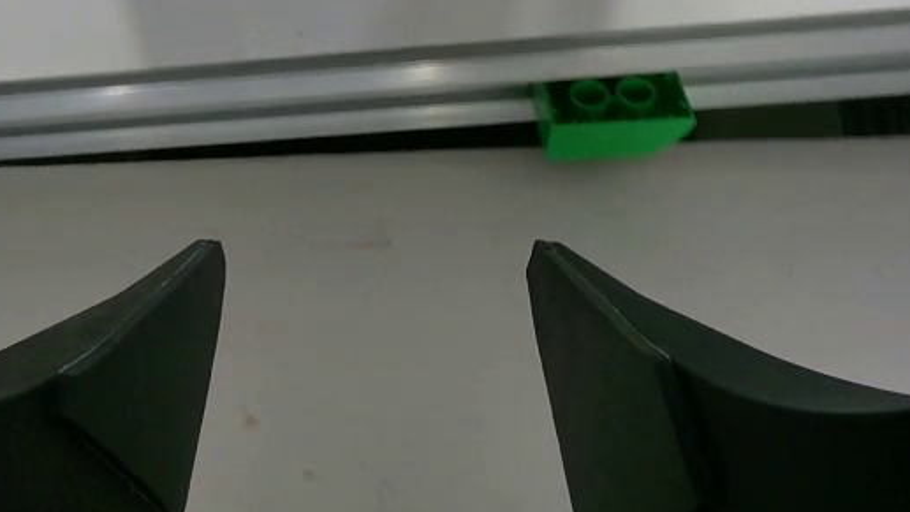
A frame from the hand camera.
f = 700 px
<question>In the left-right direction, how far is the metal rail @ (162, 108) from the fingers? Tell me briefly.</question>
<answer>Should be 63 mm left.</answer>
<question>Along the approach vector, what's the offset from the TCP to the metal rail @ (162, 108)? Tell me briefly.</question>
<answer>The metal rail @ (162, 108): 67 mm.</answer>
